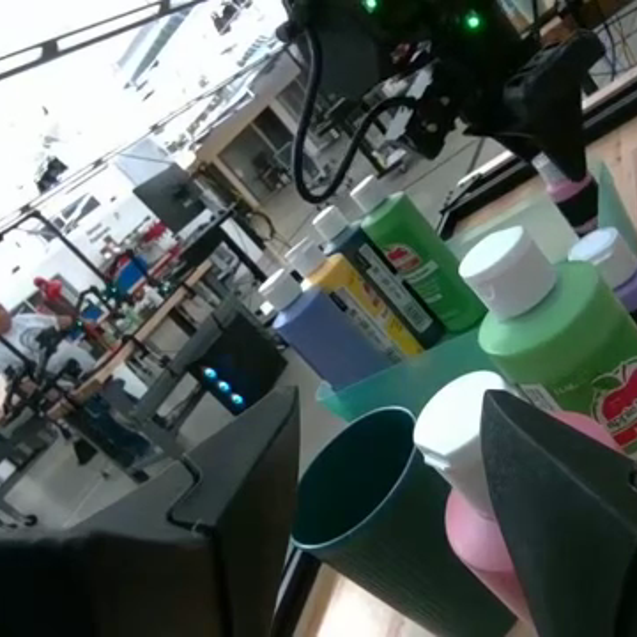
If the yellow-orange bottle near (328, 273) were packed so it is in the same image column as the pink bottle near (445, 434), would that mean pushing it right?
Yes

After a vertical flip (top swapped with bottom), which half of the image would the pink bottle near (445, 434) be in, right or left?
Right

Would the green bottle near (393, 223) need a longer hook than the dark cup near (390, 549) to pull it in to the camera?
Yes

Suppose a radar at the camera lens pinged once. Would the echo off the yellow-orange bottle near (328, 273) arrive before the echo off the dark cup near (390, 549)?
No

